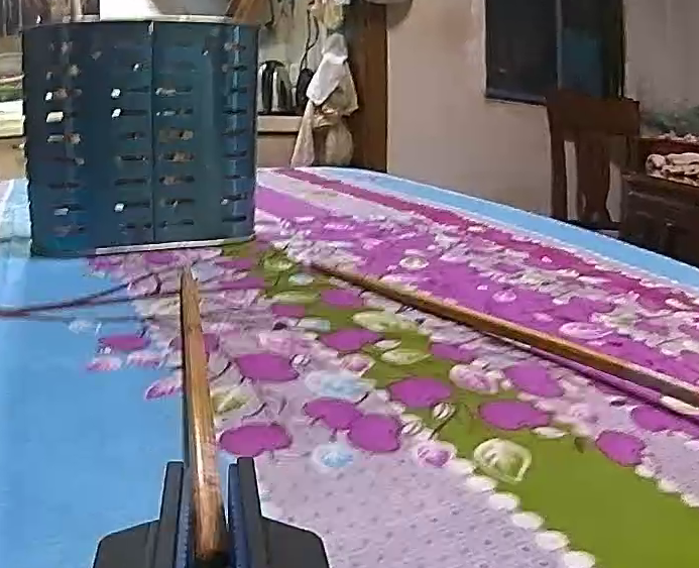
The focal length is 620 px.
Based on this photo, what's the distance between pixel column 310, row 359 and pixel column 437, row 257?
A) 0.183 meters
B) 0.106 meters
C) 0.539 meters
D) 0.314 meters
Answer:
A)
which one closer to camera, pixel column 103, row 350 or pixel column 92, row 465?
A) pixel column 92, row 465
B) pixel column 103, row 350
Answer:
A)
distance from pixel column 103, row 350 to pixel column 92, row 465?
A) 0.045 meters
B) 0.027 meters
C) 0.078 meters
Answer:
C)
Which is closest to the camera between pixel column 115, row 512 and pixel column 310, row 359?
A) pixel column 115, row 512
B) pixel column 310, row 359
Answer:
A)
Pixel column 85, row 477 vs pixel column 437, row 257: is the first one nearer the camera?
A) Yes
B) No
Answer:
A)
In this picture, how far from the camera is pixel column 39, row 566?
A) 0.159 meters
B) 0.105 meters
C) 0.242 meters
Answer:
B)
